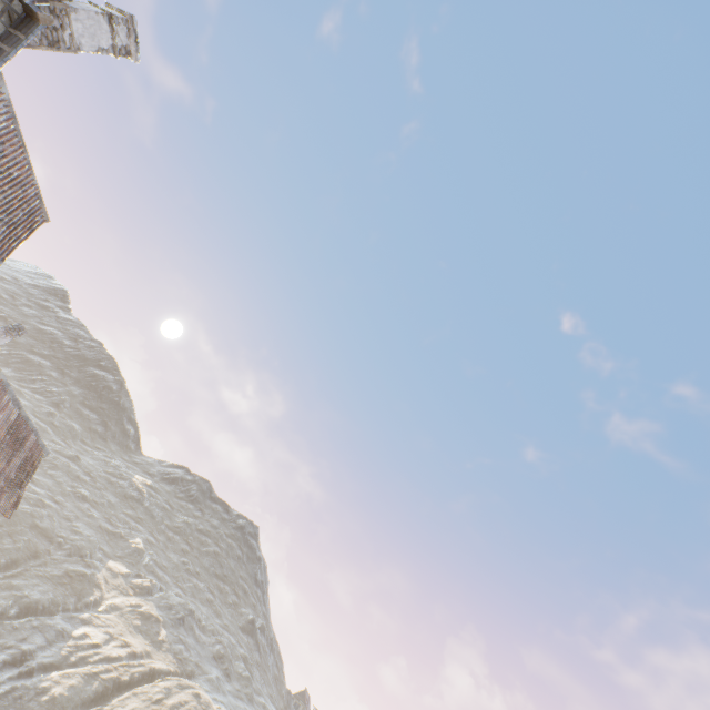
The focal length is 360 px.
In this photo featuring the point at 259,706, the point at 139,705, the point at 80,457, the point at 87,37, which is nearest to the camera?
the point at 87,37

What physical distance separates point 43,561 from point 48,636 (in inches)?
447

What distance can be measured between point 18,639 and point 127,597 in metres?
21.7

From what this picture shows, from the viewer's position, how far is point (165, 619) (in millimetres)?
53156

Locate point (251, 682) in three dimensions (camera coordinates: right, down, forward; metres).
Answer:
(-17.97, 56.79, 61.50)

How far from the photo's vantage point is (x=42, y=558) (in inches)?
1686

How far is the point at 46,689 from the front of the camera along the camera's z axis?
29.5m

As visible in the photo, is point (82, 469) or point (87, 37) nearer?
point (87, 37)

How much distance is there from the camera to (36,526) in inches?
1779

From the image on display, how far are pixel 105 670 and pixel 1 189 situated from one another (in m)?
45.7

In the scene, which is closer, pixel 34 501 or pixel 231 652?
pixel 34 501

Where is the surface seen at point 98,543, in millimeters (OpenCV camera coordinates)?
(-40309, 29514, 55719)

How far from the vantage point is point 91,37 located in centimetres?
1277

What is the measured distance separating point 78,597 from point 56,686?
13759 millimetres

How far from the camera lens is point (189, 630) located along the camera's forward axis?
5628 cm

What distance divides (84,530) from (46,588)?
58.8ft

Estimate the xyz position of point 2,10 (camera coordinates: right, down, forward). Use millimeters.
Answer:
(-8674, -8483, 8742)

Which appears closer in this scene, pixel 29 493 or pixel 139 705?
pixel 139 705

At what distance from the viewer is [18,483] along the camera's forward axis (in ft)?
62.3

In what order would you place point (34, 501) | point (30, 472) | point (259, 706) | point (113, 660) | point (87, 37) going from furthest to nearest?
point (259, 706) → point (34, 501) → point (113, 660) → point (30, 472) → point (87, 37)

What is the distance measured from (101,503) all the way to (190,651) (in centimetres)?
3273

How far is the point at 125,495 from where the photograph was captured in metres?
79.1

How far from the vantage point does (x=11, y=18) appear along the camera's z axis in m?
8.93
